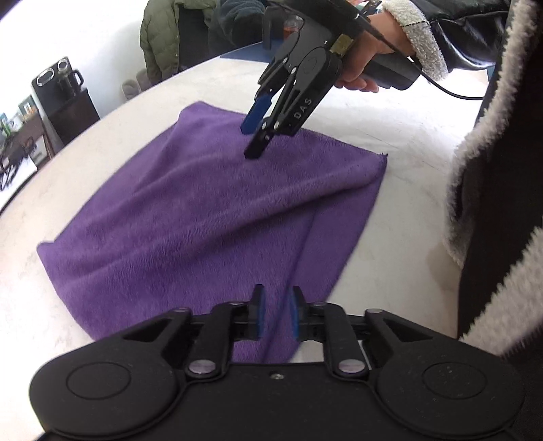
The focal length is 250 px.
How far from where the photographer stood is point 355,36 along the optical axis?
157 millimetres

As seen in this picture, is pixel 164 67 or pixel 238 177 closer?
pixel 238 177

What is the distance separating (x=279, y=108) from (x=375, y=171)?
0.120 metres

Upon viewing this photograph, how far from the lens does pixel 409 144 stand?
284mm

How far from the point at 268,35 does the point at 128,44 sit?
162.5cm

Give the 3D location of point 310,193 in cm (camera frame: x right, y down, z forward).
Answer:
(3.1, -3.9, 23.8)

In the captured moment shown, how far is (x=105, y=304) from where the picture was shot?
184 millimetres

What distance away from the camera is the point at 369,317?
0.292 feet

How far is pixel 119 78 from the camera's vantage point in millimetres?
1362

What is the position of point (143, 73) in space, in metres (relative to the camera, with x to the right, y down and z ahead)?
(-1.057, -1.263, 1.488)

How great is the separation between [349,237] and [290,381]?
0.169 metres

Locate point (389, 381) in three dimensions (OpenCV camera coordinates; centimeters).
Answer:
(2.8, 3.7, 5.1)

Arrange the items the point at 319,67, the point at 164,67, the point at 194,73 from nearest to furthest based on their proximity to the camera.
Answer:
the point at 319,67 → the point at 194,73 → the point at 164,67

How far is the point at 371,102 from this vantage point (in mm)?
350

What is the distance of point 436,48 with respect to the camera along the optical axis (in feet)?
0.508

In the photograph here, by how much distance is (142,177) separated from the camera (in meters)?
0.273

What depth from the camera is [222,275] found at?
0.196 metres

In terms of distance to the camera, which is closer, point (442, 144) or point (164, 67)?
point (442, 144)

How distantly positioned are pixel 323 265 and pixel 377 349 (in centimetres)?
12.2

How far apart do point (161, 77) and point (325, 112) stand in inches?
48.55

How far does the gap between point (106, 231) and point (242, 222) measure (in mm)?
155

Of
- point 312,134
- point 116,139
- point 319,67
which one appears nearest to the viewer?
point 319,67

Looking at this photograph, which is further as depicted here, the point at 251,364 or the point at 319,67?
the point at 319,67
